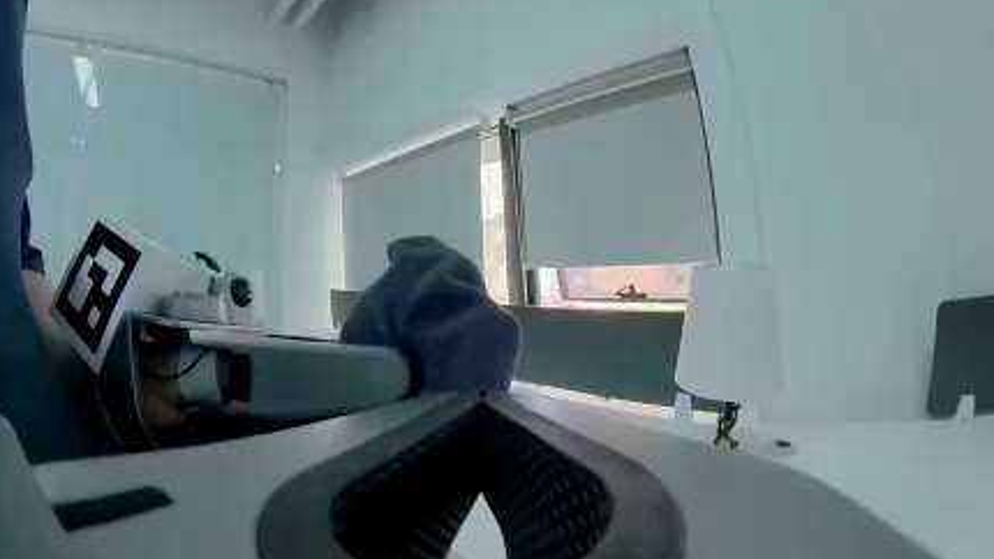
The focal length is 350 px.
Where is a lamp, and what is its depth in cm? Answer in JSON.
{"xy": [727, 333], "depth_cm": 41.6}
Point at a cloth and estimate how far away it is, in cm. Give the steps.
Pixel: (428, 315)
Edge pixels: (376, 282), (514, 375)
Apparent size = √((514 - 376)² + (375 - 282)²) = 166 px
Actual size ≈ 7.5 cm
Distance from the camera = focal length × actual size / apparent size = 350 × 7.5 / 166 = 15.8 cm
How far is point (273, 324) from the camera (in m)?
1.945
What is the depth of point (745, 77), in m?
0.716
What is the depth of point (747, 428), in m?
0.646
